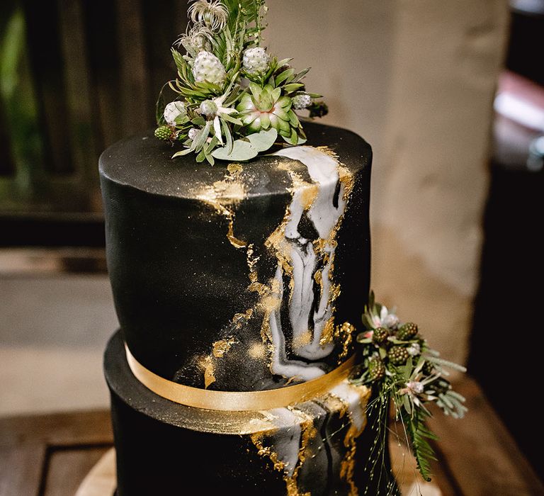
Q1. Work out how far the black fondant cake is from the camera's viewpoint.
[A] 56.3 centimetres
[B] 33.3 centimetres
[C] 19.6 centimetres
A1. A

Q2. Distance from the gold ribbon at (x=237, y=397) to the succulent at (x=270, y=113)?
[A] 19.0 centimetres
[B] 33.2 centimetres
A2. A

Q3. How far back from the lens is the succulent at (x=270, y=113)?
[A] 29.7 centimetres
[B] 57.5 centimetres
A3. B

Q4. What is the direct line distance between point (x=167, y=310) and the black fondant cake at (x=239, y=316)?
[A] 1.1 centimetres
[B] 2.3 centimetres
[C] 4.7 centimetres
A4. C

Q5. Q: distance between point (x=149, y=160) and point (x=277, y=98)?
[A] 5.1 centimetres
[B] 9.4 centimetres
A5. B

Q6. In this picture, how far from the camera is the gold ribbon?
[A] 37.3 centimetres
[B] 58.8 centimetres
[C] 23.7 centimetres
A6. B

